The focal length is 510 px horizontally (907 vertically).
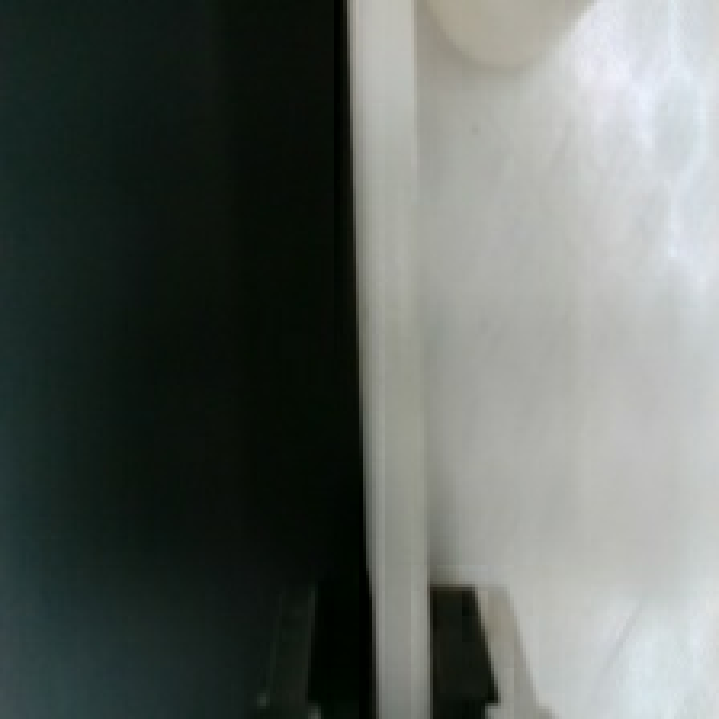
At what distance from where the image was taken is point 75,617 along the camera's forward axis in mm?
97

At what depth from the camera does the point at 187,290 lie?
0.310 feet

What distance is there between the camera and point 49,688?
9.8 centimetres
